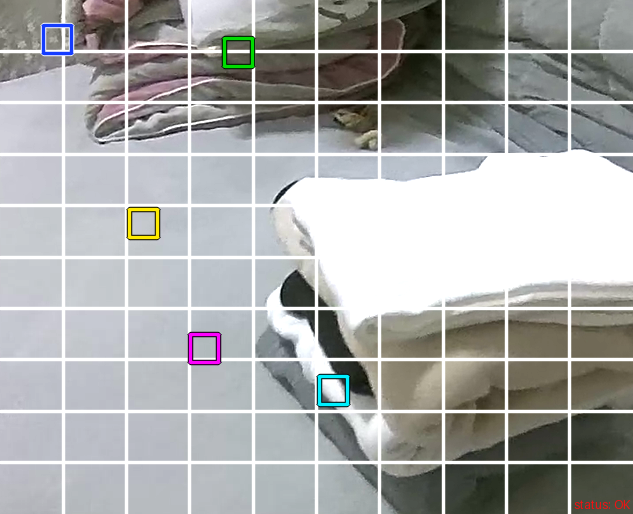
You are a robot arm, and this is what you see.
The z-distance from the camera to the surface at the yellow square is 25.2 inches.
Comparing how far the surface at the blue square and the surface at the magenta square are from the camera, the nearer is the surface at the magenta square.
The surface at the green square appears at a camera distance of 34.2 inches.
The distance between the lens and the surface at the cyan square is 13.0 inches.
